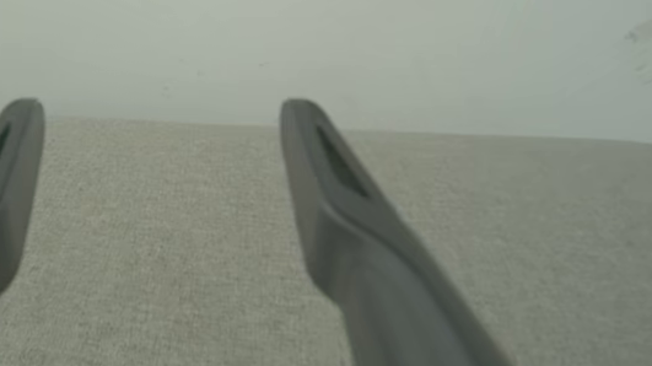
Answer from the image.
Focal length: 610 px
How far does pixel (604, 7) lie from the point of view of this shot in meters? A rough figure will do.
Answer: 0.64 metres
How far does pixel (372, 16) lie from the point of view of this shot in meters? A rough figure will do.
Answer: 0.63 metres
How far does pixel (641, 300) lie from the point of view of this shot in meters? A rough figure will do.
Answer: 0.35 metres
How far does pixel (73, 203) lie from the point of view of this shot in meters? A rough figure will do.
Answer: 0.35 metres
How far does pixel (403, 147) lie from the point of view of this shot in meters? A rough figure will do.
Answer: 0.47 metres
